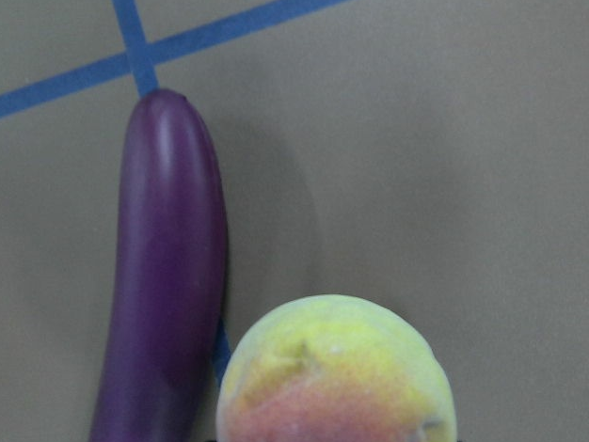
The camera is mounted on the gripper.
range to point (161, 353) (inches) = 6.2
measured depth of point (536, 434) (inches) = 7.1
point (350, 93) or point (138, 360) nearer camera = point (138, 360)
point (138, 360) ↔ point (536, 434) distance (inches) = 6.5
